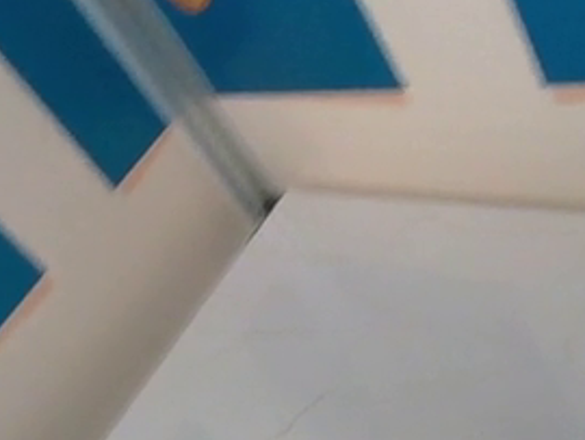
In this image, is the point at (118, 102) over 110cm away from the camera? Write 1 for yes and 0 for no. 0
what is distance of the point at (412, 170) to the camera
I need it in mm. 802mm
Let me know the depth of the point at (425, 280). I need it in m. 0.74m
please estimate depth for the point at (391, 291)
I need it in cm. 75cm
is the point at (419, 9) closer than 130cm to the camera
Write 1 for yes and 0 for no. 1
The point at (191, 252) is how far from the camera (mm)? 934mm
